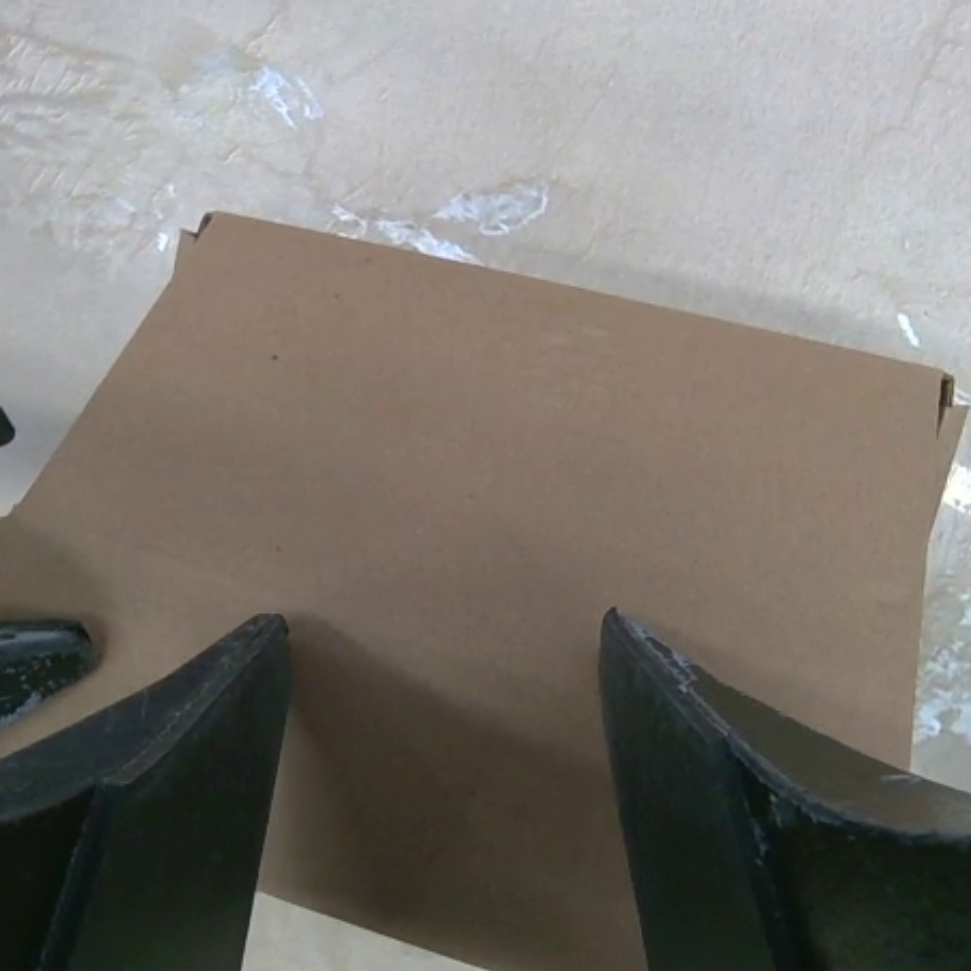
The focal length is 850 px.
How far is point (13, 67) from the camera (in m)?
0.27
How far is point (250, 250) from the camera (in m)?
0.20
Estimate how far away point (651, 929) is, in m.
0.11
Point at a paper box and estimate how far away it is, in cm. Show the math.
Location: (438, 461)
Opposite edges: (14, 514), (910, 720)
Size in pixels = √((910 − 14)² + (720 − 514)²) = 919 px
Actual size ≈ 17.2 cm
Depth = focal length × actual size ÷ size in pixels = 850 × 17.2 ÷ 919 = 15.9 cm
